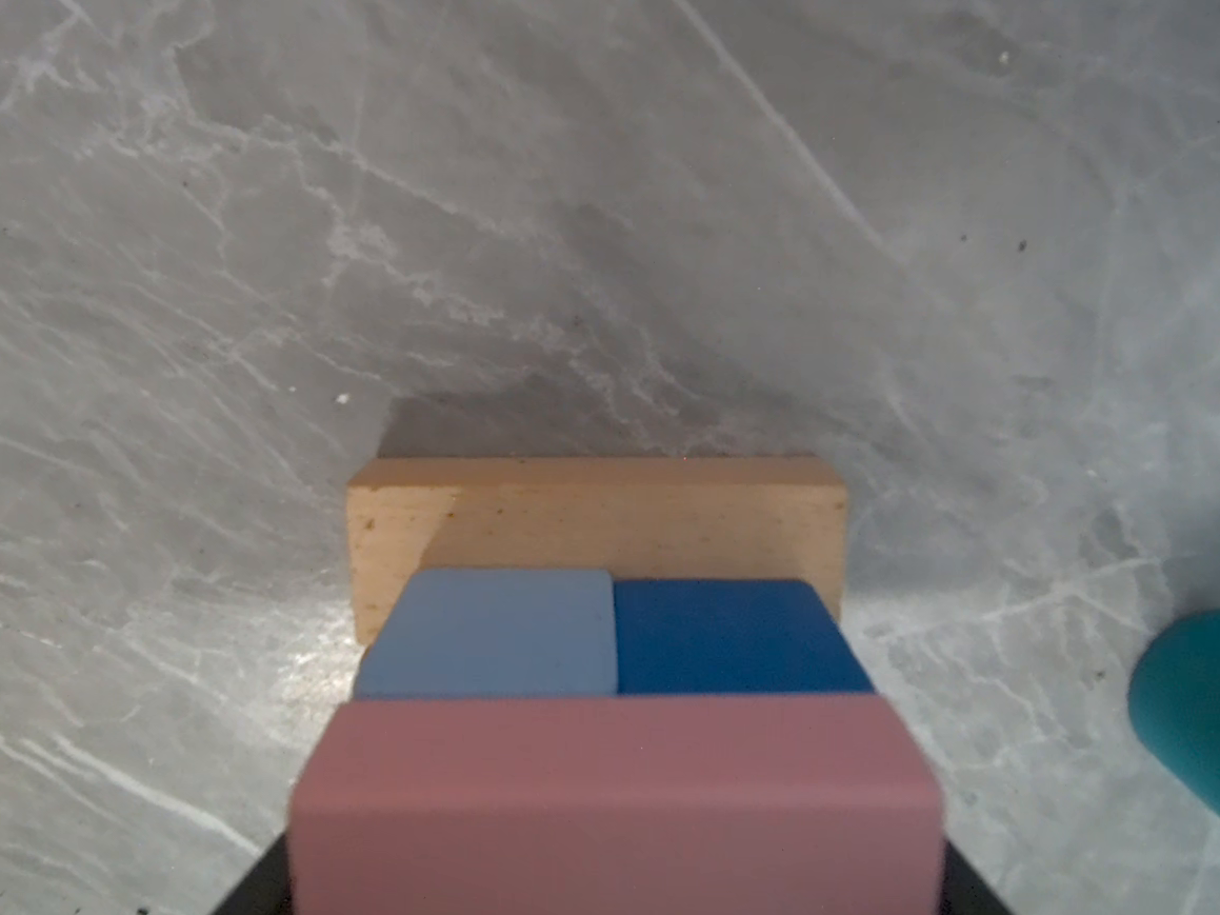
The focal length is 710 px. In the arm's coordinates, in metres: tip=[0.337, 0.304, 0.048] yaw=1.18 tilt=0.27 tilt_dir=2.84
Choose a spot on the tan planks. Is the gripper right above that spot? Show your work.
Tan planks: pixel (598, 515)
Going straight down, the gripper lands at: (602, 799)
Offset right in the image ≈ 0.000 m
Offset up in the image ≈ 0.030 m
Image right, in the arm's axes = (cos(yaw), sin(yaw)) = (cos(1.18), sin(1.18)) = (0.381, 0.925)
Image up, in the arm's axes = (-sin(yaw), cos(yaw)) = (-0.925, 0.381)
Move = offset right * image right + offset up * image up = 0.000 * (0.381, 0.925) + 0.030 * (-0.925, 0.381) = (-0.028, 0.011) m
New position = tip + move = (0.337, 0.304) + (-0.028, 0.011) = (0.309, 0.315) m
Length of the move = sqrt((-0.028)^2 + 0.011^2) = 0.030 m
Lined up (within 0.02 m)? 0.030 >= 0.02, so no
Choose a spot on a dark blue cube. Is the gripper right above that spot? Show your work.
Dark blue cube: pixel (735, 641)
Going straight down, the gripper lands at: (602, 799)
Offset right in the image ≈ 0.017 m
Offset up in the image ≈ 0.021 m
Image right, in the arm's axes = (cos(yaw), sin(yaw)) = (cos(1.18), sin(1.18)) = (0.381, 0.925)
Image up, in the arm's axes = (-sin(yaw), cos(yaw)) = (-0.925, 0.381)
Move = offset right * image right + offset up * image up = 0.017 * (0.381, 0.925) + 0.021 * (-0.925, 0.381) = (-0.013, 0.024) m
New position = tip + move = (0.337, 0.304) + (-0.013, 0.024) = (0.324, 0.328) m
Length of the move = sqrt((-0.013)^2 + 0.024^2) = 0.027 m
Lined up (within 0.02 m)? 0.027 >= 0.02, so no
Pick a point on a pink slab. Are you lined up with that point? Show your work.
Pink slab: pixel (614, 831)
Going straight down, the gripper lands at: (602, 799)
Offset right in the image ≈ 0.002 m
Offset up in the image ≈ 0.018 m (measured in the arm's xy plane; from this camera angle, the point appears below the landing spot)
Image right, in the arm's axes = (cos(yaw), sin(yaw)) = (cos(1.18), sin(1.18)) = (0.381, 0.925)
Image up, in the arm's axes = (-sin(yaw), cos(yaw)) = (-0.925, 0.381)
Move = offset right * image right + offset up * image up = 0.002 * (0.381, 0.925) + 0.018 * (-0.925, 0.381) = (-0.016, 0.009) m
New position = tip + move = (0.337, 0.304) + (-0.016, 0.009) = (0.321, 0.313) m
Length of the move = sqrt((-0.016)^2 + 0.009^2) = 0.018 m
Lined up (within 0.02 m)? 0.018 < 0.02, so yes
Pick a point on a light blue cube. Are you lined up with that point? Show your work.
Light blue cube: pixel (493, 647)
Going straight down, the gripper lands at: (602, 799)
Offset right in the image ≈ -0.013 m
Offset up in the image ≈ 0.023 m
Image right, in the arm's axes = (cos(yaw), sin(yaw)) = (cos(1.18), sin(1.18)) = (0.381, 0.925)
Image up, in the arm's axes = (-sin(yaw), cos(yaw)) = (-0.925, 0.381)
Move = offset right * image right + offset up * image up = -0.013 * (0.381, 0.925) + 0.023 * (-0.925, 0.381) = (-0.026, -0.003) m
New position = tip + move = (0.337, 0.304) + (-0.026, -0.003) = (0.311, 0.301) m
Length of the move = sqrt((-0.026)^2 + (-0.003)^2) = 0.026 m
Lined up (within 0.02 m)? 0.026 >= 0.02, so no
